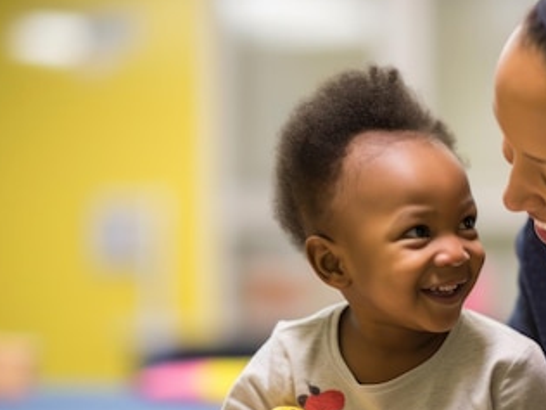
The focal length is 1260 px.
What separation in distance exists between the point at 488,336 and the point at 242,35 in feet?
14.3

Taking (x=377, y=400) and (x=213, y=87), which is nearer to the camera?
(x=377, y=400)

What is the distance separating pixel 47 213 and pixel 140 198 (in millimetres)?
431

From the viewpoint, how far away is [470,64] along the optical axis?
16.7 ft

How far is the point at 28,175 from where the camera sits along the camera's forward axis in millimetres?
5498

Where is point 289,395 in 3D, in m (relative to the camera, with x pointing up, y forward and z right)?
(-0.18, 1.20, 0.02)

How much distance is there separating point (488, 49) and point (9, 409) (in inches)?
120

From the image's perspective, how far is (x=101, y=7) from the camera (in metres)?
5.44

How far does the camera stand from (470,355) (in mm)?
1161

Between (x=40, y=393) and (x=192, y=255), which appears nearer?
(x=40, y=393)

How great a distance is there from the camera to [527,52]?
102 cm

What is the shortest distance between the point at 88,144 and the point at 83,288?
61cm

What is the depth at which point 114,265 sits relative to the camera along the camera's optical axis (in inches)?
208

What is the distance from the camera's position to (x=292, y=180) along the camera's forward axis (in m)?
1.24

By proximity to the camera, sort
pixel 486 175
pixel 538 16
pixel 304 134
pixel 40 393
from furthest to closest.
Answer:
pixel 486 175 > pixel 40 393 > pixel 304 134 > pixel 538 16

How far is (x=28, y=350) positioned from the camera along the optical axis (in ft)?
10.3

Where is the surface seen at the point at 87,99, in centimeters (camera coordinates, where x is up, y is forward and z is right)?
(45, 544, -79)

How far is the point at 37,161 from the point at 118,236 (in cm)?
52

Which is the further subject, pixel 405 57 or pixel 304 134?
pixel 405 57

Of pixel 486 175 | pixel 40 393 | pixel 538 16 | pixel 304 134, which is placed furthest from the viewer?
pixel 486 175

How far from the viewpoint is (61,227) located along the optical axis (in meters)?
5.41

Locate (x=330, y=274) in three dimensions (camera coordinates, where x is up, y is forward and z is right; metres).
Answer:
(-0.07, 1.21, 0.06)

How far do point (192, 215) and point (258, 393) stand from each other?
4046 mm
